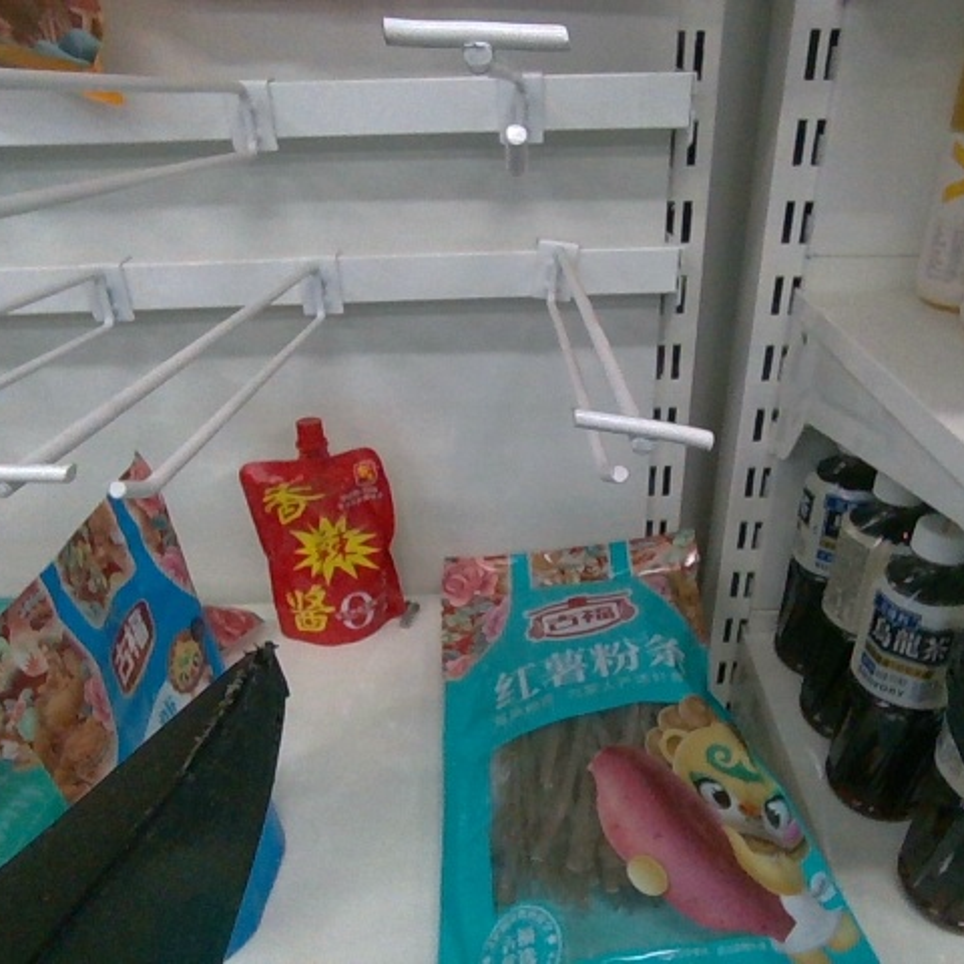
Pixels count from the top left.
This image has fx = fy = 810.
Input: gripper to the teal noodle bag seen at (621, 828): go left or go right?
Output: My answer: right.
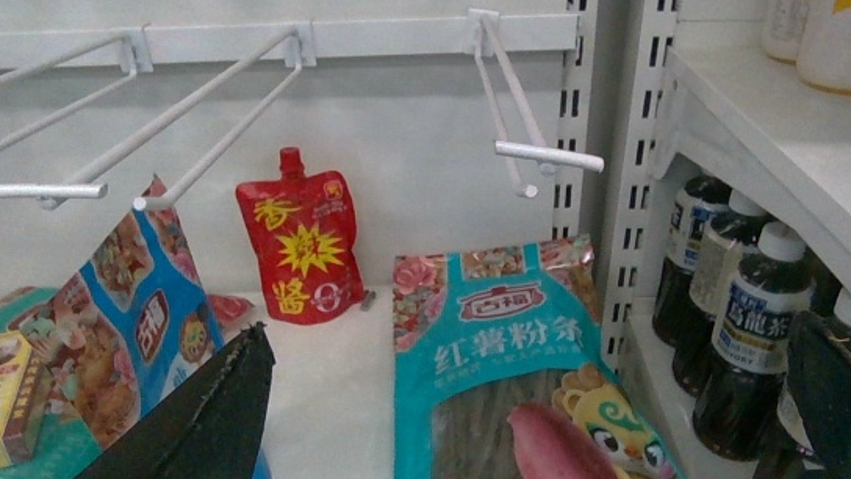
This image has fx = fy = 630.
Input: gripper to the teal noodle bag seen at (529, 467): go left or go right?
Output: My answer: right.
